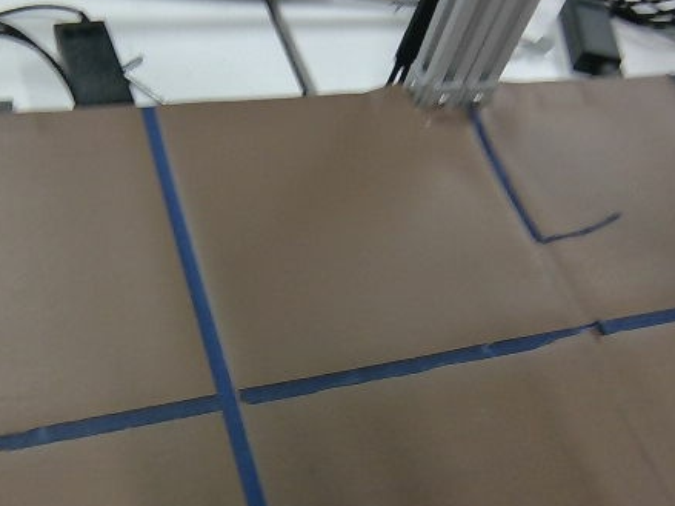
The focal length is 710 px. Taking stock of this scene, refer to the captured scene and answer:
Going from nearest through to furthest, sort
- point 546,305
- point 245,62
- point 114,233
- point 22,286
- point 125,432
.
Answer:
point 125,432, point 22,286, point 114,233, point 546,305, point 245,62

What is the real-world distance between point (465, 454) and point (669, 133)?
0.290 metres

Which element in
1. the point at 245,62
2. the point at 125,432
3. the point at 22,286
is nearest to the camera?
the point at 125,432

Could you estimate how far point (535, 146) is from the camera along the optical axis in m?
0.487

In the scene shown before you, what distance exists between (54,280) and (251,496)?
154 mm

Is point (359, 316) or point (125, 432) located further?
point (359, 316)

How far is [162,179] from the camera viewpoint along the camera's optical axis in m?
0.415

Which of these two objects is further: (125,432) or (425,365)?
(425,365)

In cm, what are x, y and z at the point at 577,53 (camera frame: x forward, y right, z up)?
(61.5, 19.7, 16.4)

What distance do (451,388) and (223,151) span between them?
0.193 metres

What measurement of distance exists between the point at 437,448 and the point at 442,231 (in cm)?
13.3

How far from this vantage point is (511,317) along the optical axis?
1.369ft

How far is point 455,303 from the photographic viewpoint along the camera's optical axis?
1.358ft

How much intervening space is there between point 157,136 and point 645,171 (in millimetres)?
320

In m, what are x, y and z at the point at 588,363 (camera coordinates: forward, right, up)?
(0.412, 0.142, -0.063)

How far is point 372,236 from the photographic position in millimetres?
425

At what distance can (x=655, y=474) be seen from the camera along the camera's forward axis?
1.267ft

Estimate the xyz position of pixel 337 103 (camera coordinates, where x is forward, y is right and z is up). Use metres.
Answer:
(0.469, 0.000, 0.096)

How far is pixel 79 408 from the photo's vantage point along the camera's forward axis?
1.121 ft

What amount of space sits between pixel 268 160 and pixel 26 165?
0.459ft

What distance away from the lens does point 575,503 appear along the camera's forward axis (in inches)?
14.55

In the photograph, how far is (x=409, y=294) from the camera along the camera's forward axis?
16.18 inches
